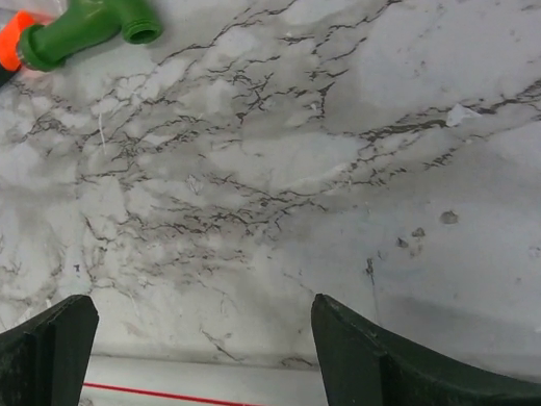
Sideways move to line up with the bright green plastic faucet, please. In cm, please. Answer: Just about 6.2 centimetres left.
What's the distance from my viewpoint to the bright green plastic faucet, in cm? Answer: Depth: 22.2 centimetres.
